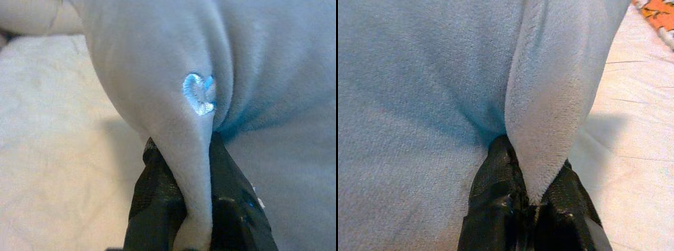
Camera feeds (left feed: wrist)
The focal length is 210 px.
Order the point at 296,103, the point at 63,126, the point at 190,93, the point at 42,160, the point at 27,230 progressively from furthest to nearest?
the point at 63,126, the point at 42,160, the point at 27,230, the point at 296,103, the point at 190,93

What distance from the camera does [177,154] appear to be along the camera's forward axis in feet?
0.199

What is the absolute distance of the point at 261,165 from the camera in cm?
9.3

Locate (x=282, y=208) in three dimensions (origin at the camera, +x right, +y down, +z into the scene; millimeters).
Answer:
(45, 32, 84)

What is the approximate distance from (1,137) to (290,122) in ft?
1.445

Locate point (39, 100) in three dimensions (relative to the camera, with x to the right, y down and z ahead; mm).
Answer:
(-282, -57, 459)

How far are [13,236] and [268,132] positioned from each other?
28.4cm

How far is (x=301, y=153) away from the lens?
0.088 m

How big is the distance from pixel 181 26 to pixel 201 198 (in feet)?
0.173

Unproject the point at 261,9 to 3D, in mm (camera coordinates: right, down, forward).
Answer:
(34, -43, 78)

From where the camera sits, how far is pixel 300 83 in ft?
0.277

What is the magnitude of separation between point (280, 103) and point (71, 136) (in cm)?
35.1

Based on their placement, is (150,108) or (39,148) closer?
(150,108)

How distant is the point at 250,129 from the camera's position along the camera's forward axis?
96mm

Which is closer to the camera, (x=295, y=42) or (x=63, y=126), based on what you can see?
(x=295, y=42)

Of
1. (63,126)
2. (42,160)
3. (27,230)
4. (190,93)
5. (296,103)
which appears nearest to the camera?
(190,93)

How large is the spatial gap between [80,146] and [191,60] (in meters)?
0.321

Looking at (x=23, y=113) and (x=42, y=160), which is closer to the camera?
(x=42, y=160)

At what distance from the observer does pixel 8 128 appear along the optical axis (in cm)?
38.8

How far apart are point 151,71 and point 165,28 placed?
0.048 feet

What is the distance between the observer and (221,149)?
0.067m

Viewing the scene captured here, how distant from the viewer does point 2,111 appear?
43.0 centimetres

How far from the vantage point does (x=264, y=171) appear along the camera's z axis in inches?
3.63
